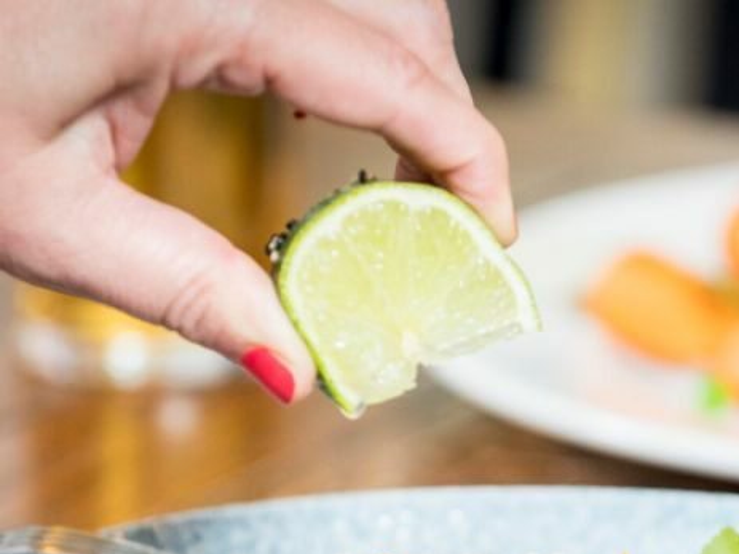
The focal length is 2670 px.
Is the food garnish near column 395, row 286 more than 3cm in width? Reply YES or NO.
YES

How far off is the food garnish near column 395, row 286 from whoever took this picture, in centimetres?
Approx. 57.6cm

